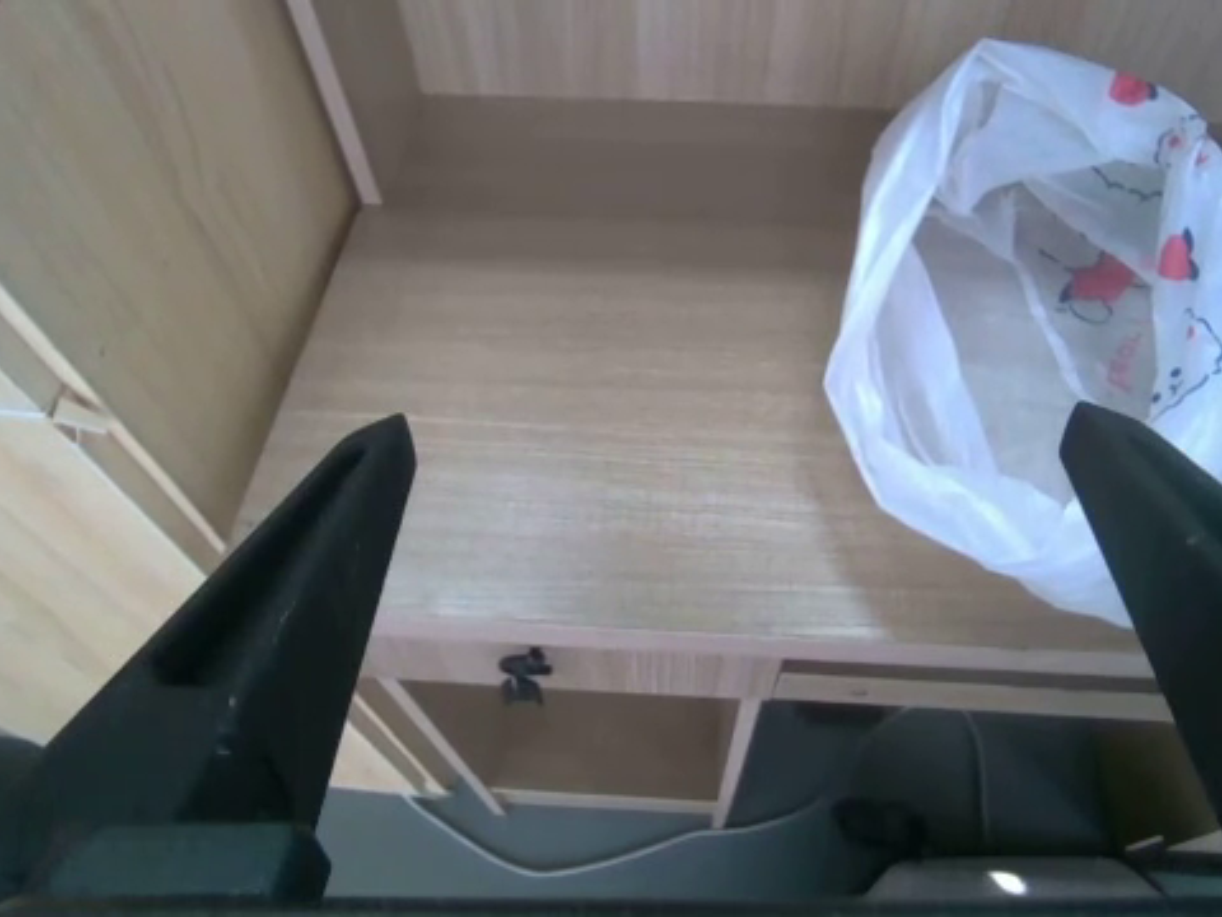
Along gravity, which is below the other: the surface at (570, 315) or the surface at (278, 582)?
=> surface at (570, 315)
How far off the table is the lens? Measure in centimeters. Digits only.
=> 40.8
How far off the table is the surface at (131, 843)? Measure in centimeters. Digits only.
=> 33.9
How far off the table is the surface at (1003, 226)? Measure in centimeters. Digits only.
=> 1.8
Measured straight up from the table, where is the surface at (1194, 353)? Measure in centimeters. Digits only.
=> 9.9
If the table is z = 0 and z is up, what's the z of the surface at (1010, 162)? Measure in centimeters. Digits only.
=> 6.6
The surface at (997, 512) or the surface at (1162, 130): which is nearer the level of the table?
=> surface at (997, 512)
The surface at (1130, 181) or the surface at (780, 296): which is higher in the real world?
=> surface at (1130, 181)
